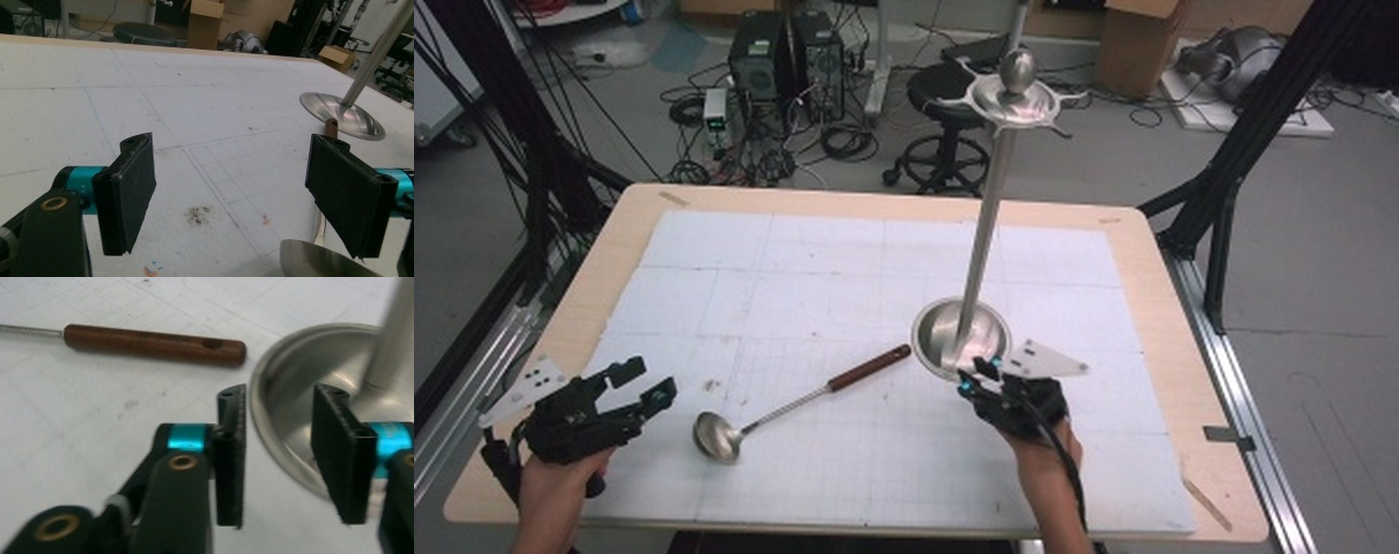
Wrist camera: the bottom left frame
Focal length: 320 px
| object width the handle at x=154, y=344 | 1.6 cm |
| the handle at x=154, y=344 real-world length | 12.4 cm |
